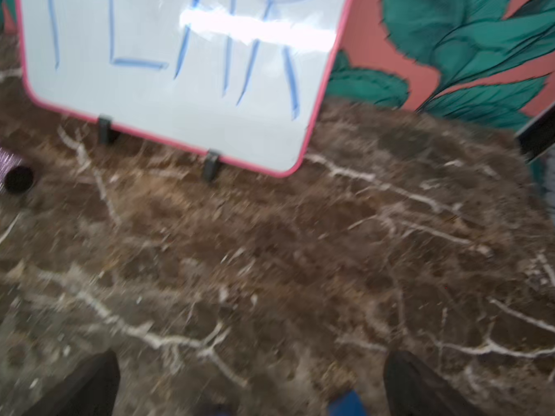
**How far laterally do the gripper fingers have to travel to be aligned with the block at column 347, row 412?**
right by 8.2 cm

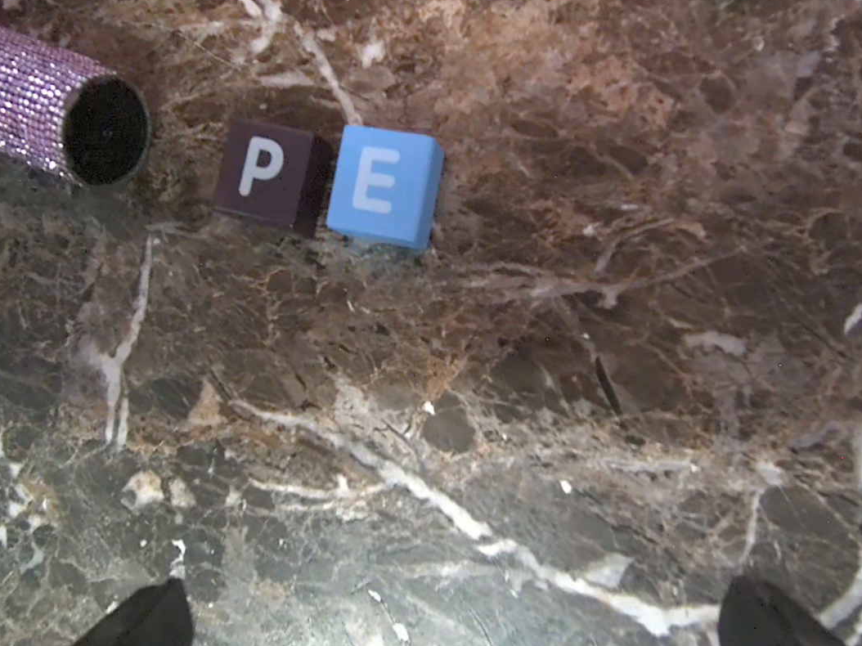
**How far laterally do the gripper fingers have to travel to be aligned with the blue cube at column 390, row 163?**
left by 1.8 cm

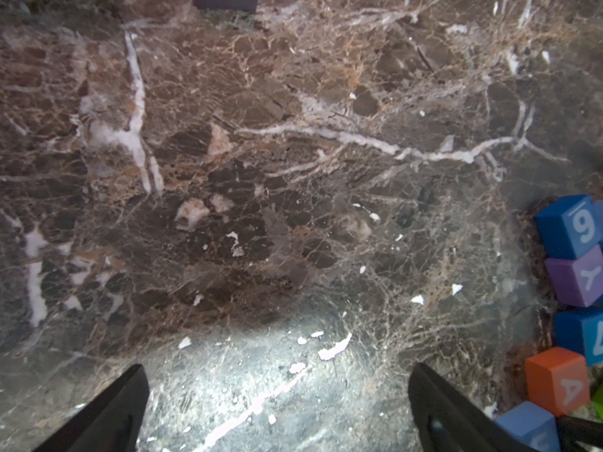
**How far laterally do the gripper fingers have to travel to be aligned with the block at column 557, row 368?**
right by 16.7 cm

